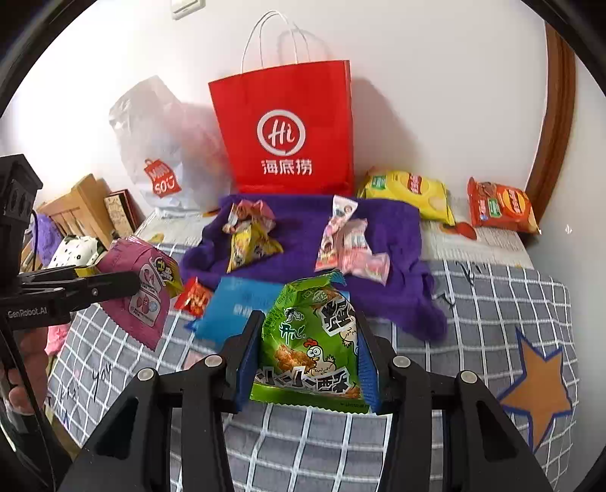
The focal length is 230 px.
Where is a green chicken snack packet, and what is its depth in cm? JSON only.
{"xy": [308, 352], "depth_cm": 8.8}
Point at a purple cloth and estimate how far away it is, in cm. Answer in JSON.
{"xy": [302, 217], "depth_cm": 41.7}
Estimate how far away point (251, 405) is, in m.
0.213
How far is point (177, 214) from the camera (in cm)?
48.2
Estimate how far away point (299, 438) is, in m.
0.184
